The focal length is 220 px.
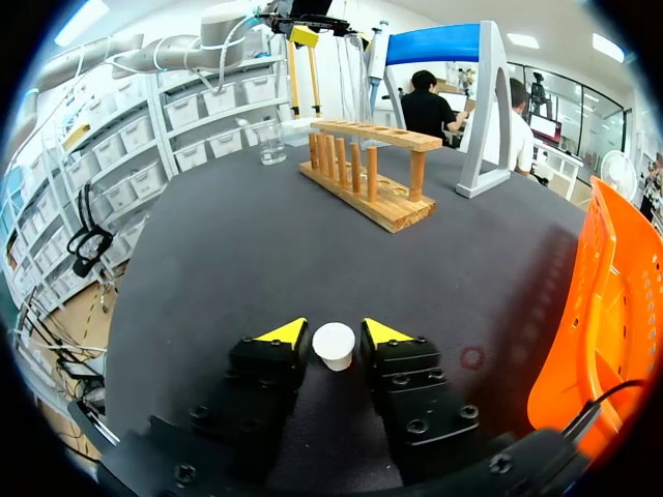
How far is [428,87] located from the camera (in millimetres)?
1324

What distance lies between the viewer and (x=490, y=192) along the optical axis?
259mm

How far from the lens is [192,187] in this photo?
41.9 centimetres

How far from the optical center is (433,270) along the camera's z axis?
0.161m

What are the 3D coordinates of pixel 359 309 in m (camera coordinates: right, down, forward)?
(0.016, 0.046, 0.143)

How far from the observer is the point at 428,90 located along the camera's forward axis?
1347 millimetres

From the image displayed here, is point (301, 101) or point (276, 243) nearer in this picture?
point (276, 243)

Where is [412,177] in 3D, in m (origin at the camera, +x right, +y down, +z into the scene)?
(0.078, -0.065, 0.206)

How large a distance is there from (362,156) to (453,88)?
12.938 ft

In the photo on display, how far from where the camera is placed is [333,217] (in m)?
0.238

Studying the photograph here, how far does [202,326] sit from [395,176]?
0.315m

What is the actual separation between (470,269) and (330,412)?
0.485 feet

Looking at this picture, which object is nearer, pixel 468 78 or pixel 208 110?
pixel 208 110

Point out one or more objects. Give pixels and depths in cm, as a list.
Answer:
- small white stopper [334,345]: 9.7 cm

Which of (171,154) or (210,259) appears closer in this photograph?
(210,259)

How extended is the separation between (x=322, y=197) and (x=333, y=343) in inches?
8.43

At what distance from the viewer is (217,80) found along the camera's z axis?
145.9 centimetres

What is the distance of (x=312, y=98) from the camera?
2100 millimetres
